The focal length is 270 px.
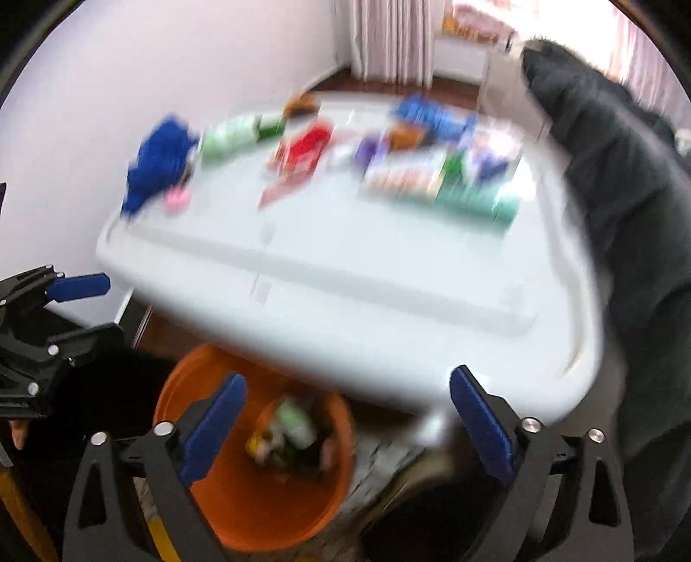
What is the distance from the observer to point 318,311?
0.657 feet

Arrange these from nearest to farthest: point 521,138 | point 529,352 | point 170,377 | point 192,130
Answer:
point 529,352, point 170,377, point 521,138, point 192,130

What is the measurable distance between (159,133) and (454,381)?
45.8 centimetres

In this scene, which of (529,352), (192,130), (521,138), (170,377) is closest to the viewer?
(529,352)

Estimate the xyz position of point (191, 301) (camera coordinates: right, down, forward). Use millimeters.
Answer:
(-141, 2, 210)

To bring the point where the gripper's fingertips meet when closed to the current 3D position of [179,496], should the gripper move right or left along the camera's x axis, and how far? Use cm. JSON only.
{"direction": "left", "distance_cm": 4.1}

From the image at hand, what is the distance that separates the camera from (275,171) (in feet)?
0.97

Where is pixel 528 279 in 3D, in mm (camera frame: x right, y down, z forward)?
(164, -19, 200)

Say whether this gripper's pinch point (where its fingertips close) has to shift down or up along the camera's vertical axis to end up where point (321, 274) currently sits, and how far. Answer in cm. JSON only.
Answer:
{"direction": "up", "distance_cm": 5.7}

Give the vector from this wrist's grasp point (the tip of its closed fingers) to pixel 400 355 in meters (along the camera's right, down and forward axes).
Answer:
(0.035, 0.002, 0.049)

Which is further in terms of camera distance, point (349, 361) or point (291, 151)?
point (291, 151)

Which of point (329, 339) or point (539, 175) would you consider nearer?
point (329, 339)

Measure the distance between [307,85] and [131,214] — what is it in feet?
4.44

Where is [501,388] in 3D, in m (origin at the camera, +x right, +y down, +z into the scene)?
(0.108, 0.063, 0.158)

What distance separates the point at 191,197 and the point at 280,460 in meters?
0.44

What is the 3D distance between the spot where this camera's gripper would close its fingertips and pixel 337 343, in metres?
0.06

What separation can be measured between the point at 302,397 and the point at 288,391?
0.087 feet

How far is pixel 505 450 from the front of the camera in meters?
0.06

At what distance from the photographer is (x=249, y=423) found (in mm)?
427

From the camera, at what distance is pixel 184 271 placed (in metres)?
0.23

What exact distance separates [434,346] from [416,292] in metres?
0.04

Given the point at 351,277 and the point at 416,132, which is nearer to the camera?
the point at 351,277

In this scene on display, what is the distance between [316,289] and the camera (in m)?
0.21

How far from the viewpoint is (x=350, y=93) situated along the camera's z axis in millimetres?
1267

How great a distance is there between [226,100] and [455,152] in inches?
34.37

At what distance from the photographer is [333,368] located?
0.587 ft

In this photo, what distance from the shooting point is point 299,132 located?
0.34 m
